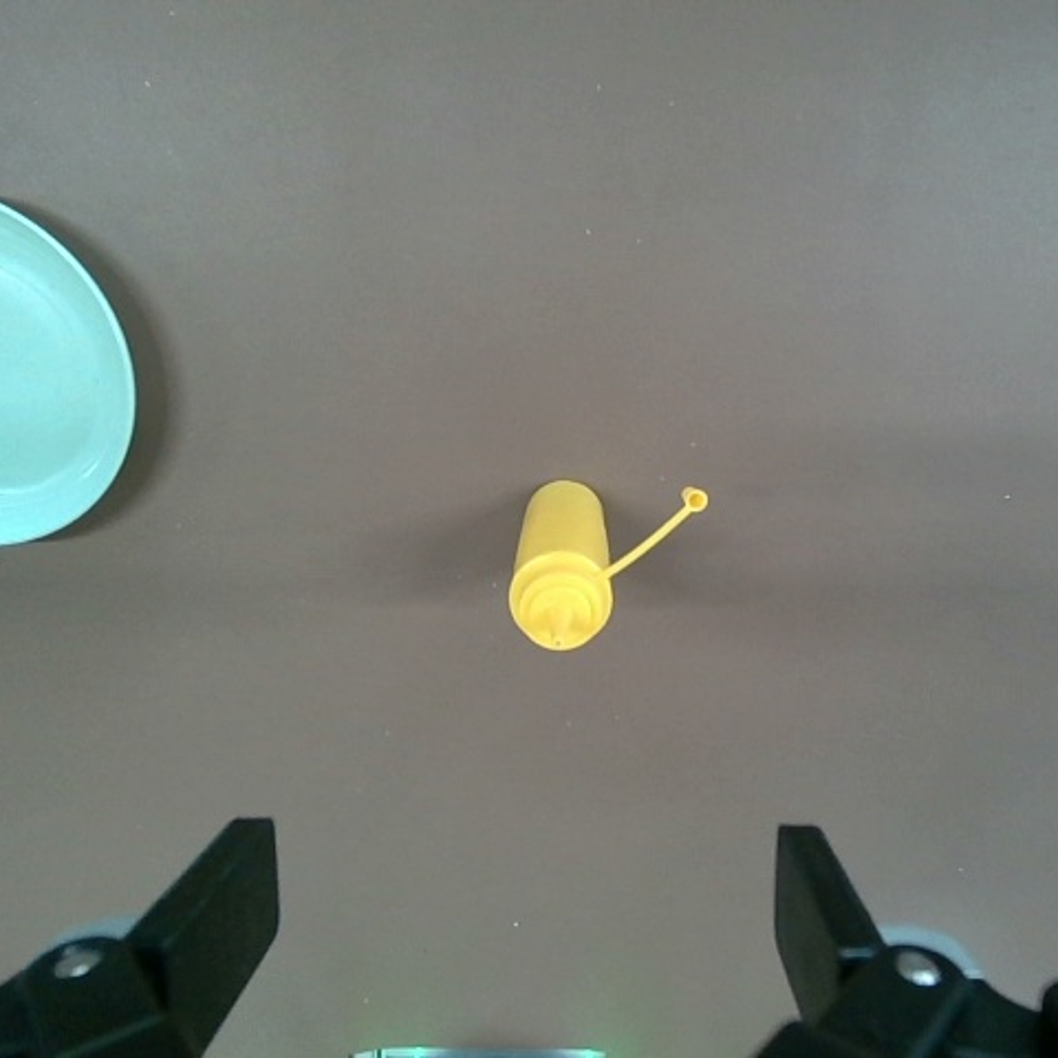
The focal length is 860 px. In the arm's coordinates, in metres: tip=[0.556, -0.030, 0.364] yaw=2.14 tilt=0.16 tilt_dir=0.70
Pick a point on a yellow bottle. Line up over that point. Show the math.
Yellow bottle: at (563, 594)
Where the gripper would land: (551, 465)
Error right in the picture ≈ 0.006 m
Error up in the picture ≈ -0.028 m
Picture right, in the arm's axes = (cos(yaw), sin(yaw)) = (cos(2.14), sin(2.14)) = (-0.539, 0.842)
Picture up, in the arm's axes = (-sin(yaw), cos(yaw)) = (-0.842, -0.539)
Move = error right × picture right + error up × picture up = 0.006 × (-0.539, 0.842) + (-0.028) × (-0.842, -0.539) = (0.020, 0.020) m
Goal = tip + move = (0.556, -0.030) + (0.020, 0.020) = (0.576, -0.010) m
Distance to move = √(0.020² + 0.020²) = 0.028 m
Lined up to begin with (within 0.02 m)? 0.028 ≥ 0.02, so no
